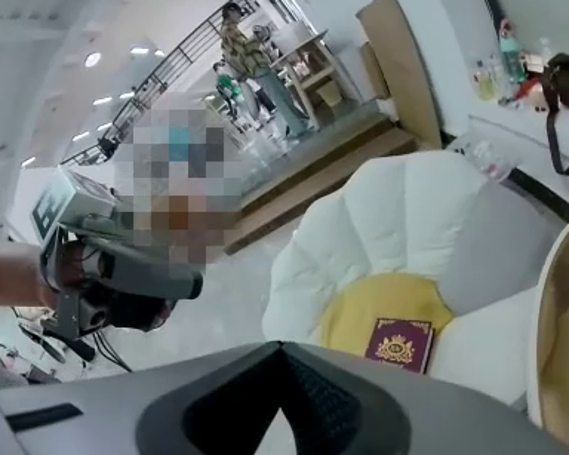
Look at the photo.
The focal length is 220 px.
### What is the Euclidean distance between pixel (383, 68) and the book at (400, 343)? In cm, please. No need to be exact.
192

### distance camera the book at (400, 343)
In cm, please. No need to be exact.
47

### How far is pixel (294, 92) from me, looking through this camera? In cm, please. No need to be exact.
220

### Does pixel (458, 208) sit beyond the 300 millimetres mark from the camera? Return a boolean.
True

